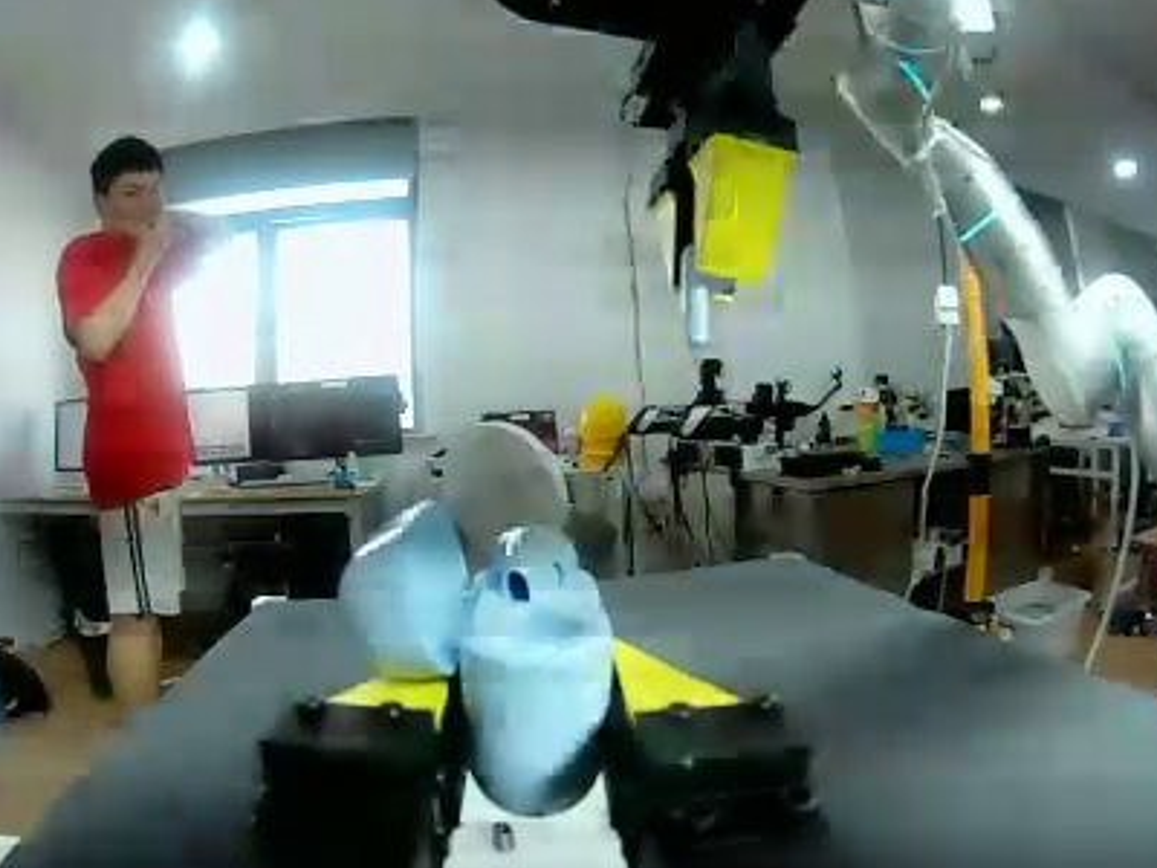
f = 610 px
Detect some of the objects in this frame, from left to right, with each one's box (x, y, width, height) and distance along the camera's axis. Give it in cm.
wooden desk: [0, 477, 379, 76]; 199.9 cm
black computer monitor: [55, 399, 32, 73]; 220.6 cm
black computer monitor: [249, 376, 153, 87]; 239.5 cm
wooden desk: [735, 448, 306, 148]; 142.7 cm

